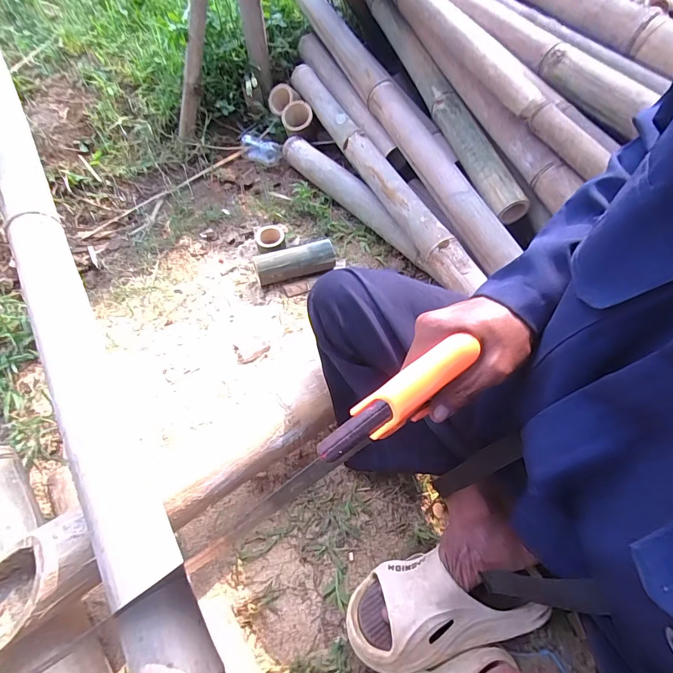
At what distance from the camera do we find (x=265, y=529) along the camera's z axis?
570 mm

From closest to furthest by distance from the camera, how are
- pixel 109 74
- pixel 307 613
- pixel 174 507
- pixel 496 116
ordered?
1. pixel 174 507
2. pixel 307 613
3. pixel 496 116
4. pixel 109 74

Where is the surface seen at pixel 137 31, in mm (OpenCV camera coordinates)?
(-560, -859, 1082)

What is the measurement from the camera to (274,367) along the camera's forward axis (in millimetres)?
712

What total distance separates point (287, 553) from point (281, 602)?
0.059 metres

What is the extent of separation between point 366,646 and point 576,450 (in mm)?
374

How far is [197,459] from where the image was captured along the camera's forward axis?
613 mm

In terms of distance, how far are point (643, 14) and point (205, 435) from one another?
0.983 meters

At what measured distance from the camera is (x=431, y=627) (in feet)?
1.494

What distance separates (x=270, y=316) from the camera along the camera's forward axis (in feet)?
2.530

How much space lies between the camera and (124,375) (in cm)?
68.7

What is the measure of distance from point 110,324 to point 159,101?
64.7 cm

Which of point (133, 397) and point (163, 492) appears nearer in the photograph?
point (163, 492)

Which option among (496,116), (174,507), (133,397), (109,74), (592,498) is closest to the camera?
(592,498)

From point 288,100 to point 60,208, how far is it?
621mm

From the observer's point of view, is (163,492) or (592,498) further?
(163,492)

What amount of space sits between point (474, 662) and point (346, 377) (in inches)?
14.52

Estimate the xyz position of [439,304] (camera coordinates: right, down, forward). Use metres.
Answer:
(0.126, -0.039, 0.473)

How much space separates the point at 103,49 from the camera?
1.057 metres

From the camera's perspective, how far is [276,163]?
1012mm

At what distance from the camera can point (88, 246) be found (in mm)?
853

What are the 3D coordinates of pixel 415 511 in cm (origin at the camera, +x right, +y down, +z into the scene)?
(12.2, 26.9, 60.1)
